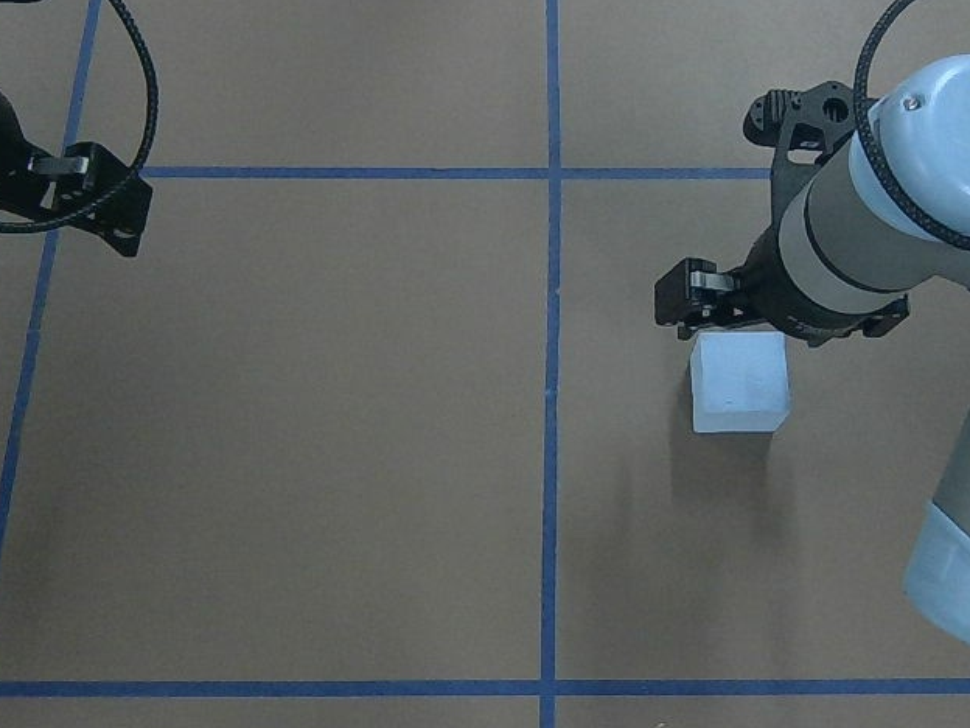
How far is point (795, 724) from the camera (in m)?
0.753
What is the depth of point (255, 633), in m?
0.767
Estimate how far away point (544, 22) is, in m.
0.949
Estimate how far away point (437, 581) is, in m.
0.783
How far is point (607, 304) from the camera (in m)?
0.859
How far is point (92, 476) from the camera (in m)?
0.802
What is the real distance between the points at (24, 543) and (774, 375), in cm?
55.6
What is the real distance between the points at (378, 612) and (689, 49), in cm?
52.8
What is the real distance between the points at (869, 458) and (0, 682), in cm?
64.2
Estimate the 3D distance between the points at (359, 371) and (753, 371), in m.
0.298
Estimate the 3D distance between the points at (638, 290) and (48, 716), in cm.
51.8
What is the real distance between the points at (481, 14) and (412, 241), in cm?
22.4
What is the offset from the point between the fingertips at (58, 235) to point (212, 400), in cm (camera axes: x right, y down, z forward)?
3.3, 11.4, 17.6
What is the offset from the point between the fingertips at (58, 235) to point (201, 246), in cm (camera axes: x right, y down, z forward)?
0.9, -0.5, 22.1
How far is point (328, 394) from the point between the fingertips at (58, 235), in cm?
24.2
